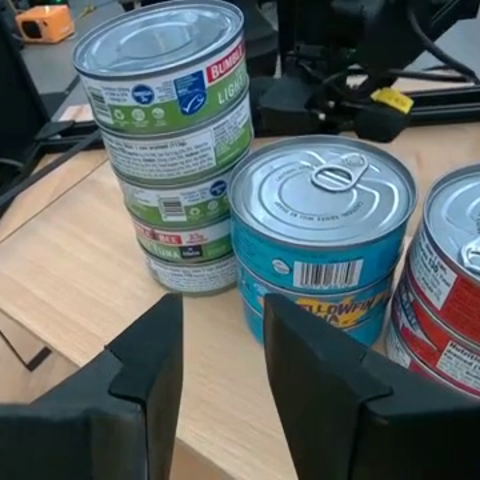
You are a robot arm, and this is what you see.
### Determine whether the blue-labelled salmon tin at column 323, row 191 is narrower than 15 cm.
yes

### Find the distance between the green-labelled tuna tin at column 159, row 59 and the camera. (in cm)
19.6 cm

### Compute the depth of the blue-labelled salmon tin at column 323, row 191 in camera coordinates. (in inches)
8.2 in

